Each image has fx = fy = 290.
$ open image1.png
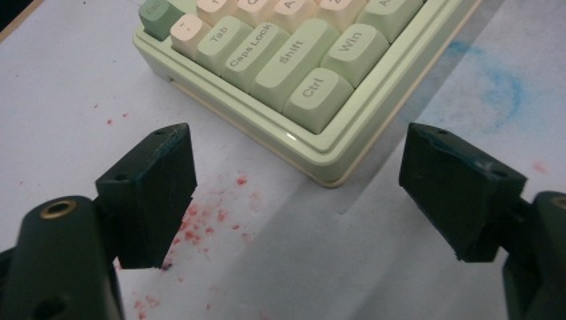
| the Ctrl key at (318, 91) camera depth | 10 centimetres |
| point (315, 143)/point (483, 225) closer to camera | Point (483, 225) |
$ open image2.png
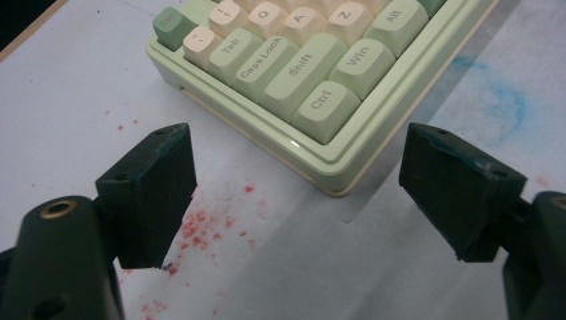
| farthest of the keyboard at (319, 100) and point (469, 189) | The keyboard at (319, 100) |
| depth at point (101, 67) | 23 centimetres |
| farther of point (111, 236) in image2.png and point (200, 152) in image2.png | Point (200, 152) in image2.png |
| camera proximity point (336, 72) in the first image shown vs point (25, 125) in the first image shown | Point (336, 72) in the first image shown |
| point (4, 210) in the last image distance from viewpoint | 19 centimetres |
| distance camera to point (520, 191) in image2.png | 7 centimetres |
